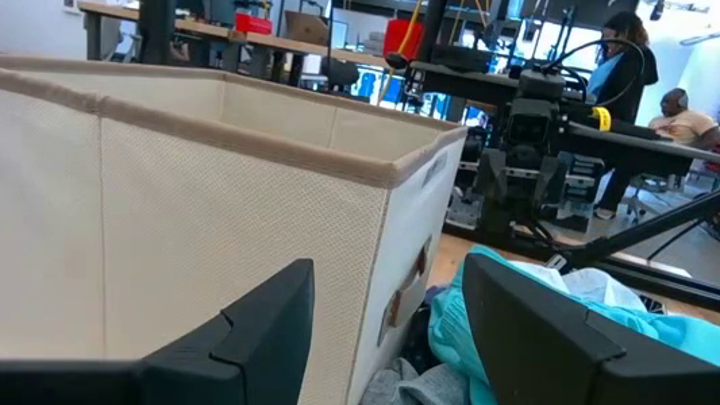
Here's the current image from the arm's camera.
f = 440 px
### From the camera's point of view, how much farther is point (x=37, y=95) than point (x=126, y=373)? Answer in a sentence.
With point (x=126, y=373) set to zero depth, point (x=37, y=95) sits at 17.9 centimeters.

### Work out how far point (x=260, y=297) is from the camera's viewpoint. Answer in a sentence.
Looking through the camera, point (x=260, y=297) is about 8.1 centimeters away.

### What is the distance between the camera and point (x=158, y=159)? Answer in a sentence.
The z-distance from the camera to point (x=158, y=159) is 20.1 centimeters.

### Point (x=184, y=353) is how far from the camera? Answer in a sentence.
From the look of it, point (x=184, y=353) is 6.1 centimeters from the camera.

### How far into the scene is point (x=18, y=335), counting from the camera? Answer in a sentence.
From the lens, point (x=18, y=335) is about 26.2 centimeters away.

